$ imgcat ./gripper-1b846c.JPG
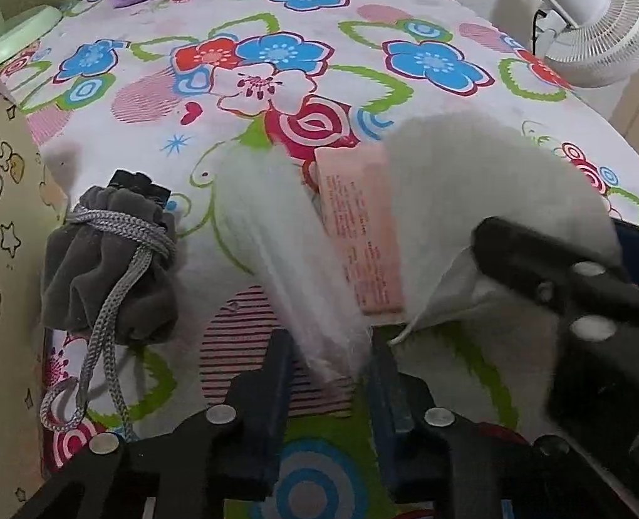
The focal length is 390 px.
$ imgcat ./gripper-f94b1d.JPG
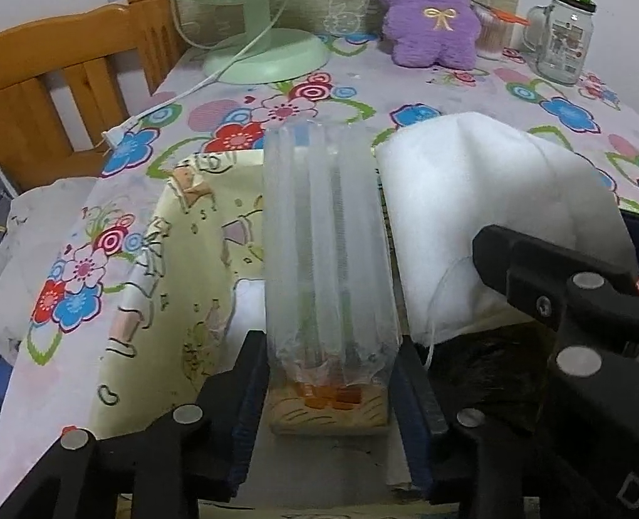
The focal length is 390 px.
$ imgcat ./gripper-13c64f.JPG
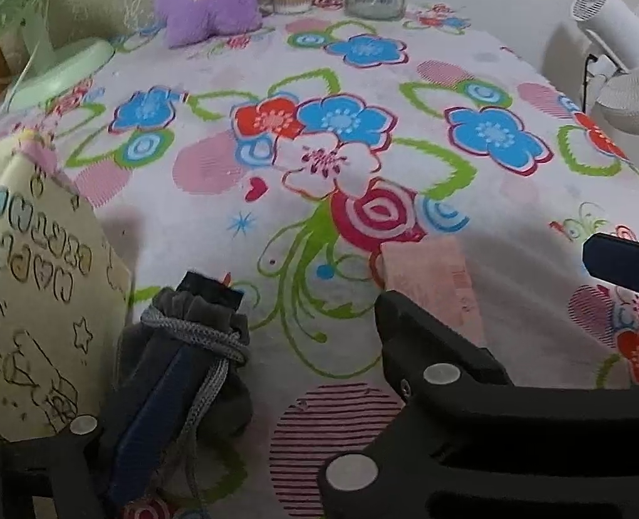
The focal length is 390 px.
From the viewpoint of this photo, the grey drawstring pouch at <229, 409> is 12.4cm away.
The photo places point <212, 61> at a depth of 34.8cm.
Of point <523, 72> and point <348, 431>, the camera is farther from point <523, 72>.
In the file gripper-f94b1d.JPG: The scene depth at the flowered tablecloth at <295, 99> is 39.8cm.
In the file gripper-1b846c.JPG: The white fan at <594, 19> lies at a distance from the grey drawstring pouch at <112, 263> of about 75.9cm.
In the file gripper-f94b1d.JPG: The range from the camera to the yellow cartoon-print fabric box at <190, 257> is 16.4cm.
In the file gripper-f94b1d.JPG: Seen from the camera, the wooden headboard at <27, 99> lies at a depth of 53.7cm.
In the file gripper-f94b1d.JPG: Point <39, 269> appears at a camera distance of 35.0cm.
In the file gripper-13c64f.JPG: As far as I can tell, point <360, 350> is 15.8cm from the camera.
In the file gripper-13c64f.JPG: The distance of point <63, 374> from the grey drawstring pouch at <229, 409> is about 5.9cm.
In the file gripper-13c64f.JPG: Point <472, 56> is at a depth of 33.7cm.
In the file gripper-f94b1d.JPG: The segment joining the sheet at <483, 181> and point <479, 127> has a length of 2.0cm.
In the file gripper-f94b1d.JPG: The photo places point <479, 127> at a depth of 11.5cm.
